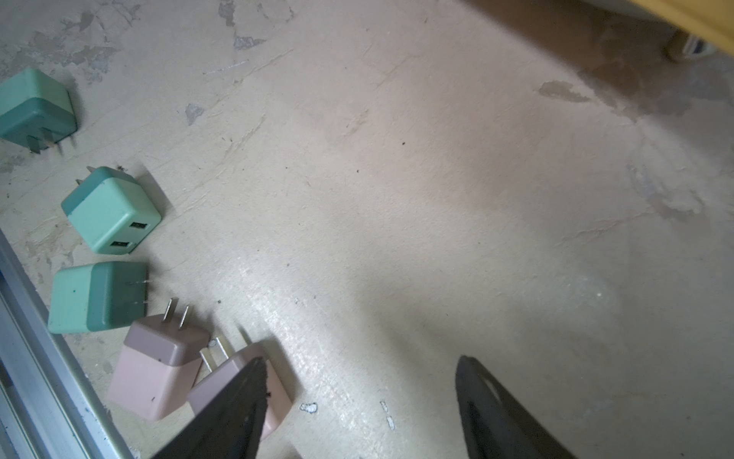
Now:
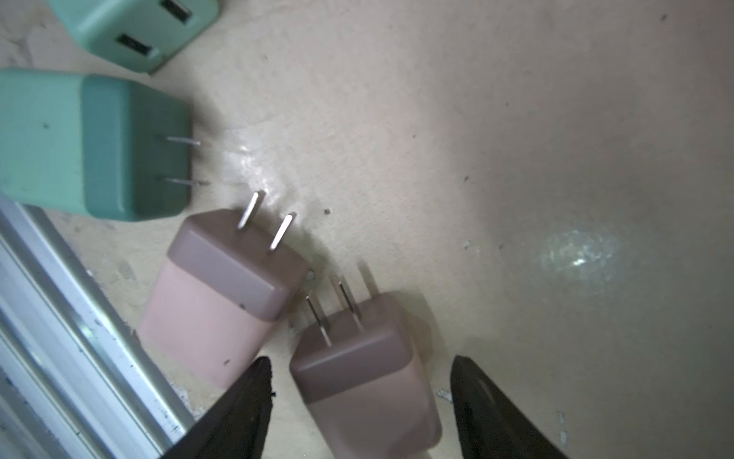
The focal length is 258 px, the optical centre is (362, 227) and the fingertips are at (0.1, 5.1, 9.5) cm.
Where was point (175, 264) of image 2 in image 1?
[127, 346]
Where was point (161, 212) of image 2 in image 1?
[126, 322]
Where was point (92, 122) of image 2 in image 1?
[94, 284]
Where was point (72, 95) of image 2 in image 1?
[88, 274]
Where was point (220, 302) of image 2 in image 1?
[149, 362]
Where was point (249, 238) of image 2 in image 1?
[171, 325]
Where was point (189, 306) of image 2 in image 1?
[133, 368]
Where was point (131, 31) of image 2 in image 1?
[118, 239]
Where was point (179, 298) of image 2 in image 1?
[128, 365]
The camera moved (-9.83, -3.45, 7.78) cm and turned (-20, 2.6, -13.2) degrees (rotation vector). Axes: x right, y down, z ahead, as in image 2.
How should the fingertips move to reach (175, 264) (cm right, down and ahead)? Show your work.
Same point in image 1: (127, 346)
Lens distortion: small, but non-square pixels can throw off triangulation
Depth ~ 8.2 cm
Right of the camera = (x - centre x) * depth / focal length = (175 - 362) * 8.2 / 258 = -5.9 cm
Down from the camera = (y - centre y) * depth / focal length = (264 - 227) * 8.2 / 258 = 1.2 cm
Offset = (right, down, depth) - fingertips = (-5.9, 1.2, 8.2) - (0.1, 5.1, 9.5) = (-6.0, -3.9, -1.3) cm
Would closing now pinch that exact spot? no
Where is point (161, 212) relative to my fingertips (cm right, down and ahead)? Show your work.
Same point in image 1: (126, 322)
Lens distortion: small, but non-square pixels can throw off triangulation
Depth ~ 9.2 cm
Right of the camera = (x - centre x) * depth / focal length = (161 - 362) * 9.2 / 258 = -7.2 cm
Down from the camera = (y - centre y) * depth / focal length = (212 - 227) * 9.2 / 258 = -0.5 cm
Offset = (right, down, depth) - fingertips = (-7.2, -0.5, 9.2) - (0.1, 5.1, 9.5) = (-7.3, -5.6, -0.3) cm
Would closing now pinch that exact spot? no
